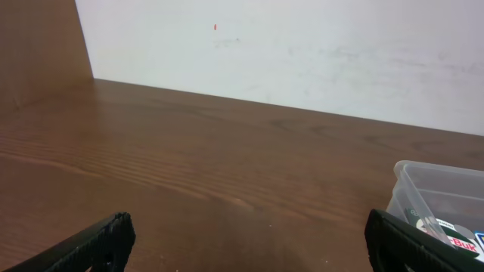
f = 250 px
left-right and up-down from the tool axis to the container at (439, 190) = 229 millimeters to the right, then 108 millimeters down
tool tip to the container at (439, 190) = 298 millimeters
